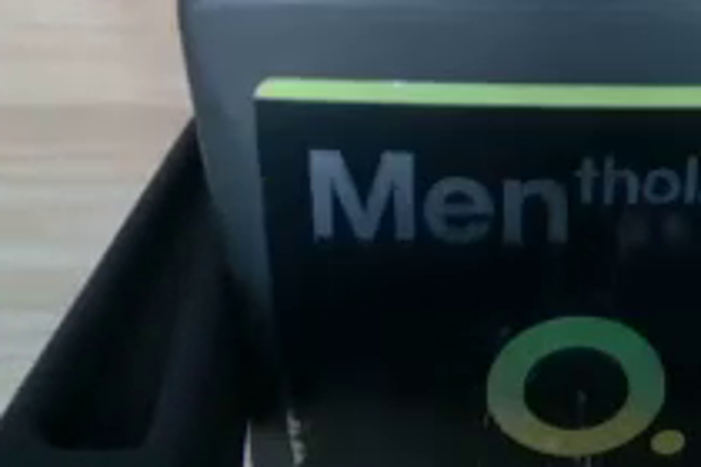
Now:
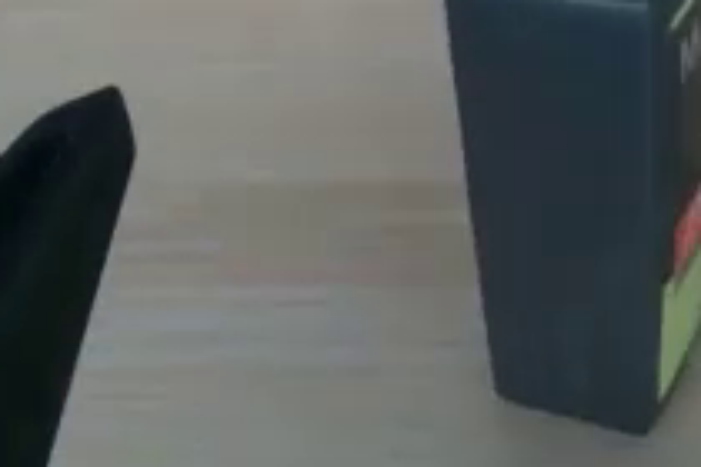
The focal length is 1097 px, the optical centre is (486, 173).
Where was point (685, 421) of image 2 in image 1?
out of view
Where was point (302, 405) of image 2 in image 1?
out of view
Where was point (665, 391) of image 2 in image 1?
out of view
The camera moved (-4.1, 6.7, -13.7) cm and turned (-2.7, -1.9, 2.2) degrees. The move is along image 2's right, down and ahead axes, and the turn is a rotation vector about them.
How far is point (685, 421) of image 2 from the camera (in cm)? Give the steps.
Match in image 1: out of view, so can't triangulate
Depth by eye ≈ 21.7 cm
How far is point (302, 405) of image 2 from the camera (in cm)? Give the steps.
Match in image 1: out of view, so can't triangulate
Depth by eye ≈ 22.9 cm
